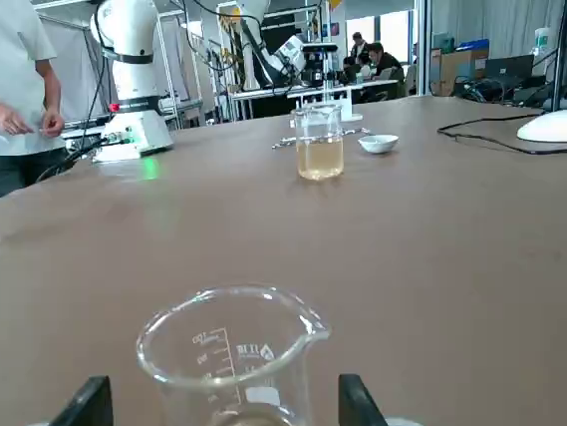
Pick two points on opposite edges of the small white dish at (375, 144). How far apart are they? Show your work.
Real size ≈ 5.9 cm
Edge pixels: (360, 144), (395, 144)
Apparent size = 395 - 360 = 35 px
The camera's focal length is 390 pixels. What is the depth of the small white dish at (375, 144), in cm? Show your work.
Distance from the camera = focal length × real size / apparent size = 390 × 5.9 / 35 = 65.7 cm
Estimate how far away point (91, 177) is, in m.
0.88
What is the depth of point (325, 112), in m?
0.56
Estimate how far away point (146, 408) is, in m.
0.20
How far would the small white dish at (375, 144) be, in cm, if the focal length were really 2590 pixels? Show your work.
Distance from the camera = focal length × real size / apparent size = 2590 × 5.9 / 35 = 436.6 cm
